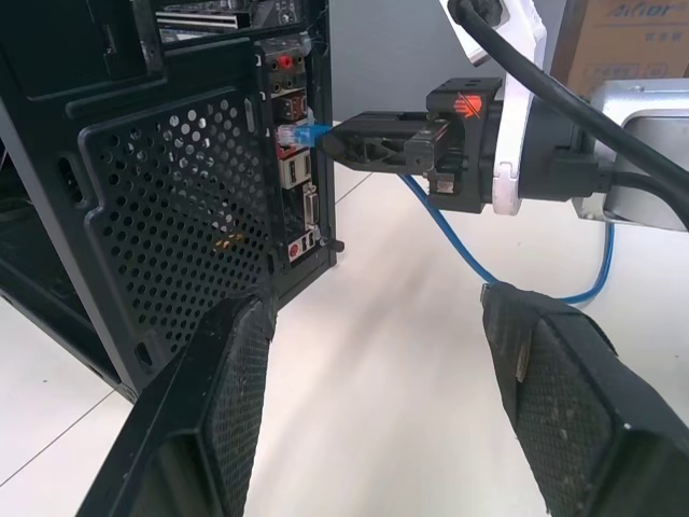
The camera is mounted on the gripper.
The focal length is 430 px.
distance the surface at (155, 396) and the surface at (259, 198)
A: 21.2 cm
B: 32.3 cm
A
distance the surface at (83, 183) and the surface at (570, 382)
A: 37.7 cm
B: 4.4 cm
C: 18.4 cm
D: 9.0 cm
C
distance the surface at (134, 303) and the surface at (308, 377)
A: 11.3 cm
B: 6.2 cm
A
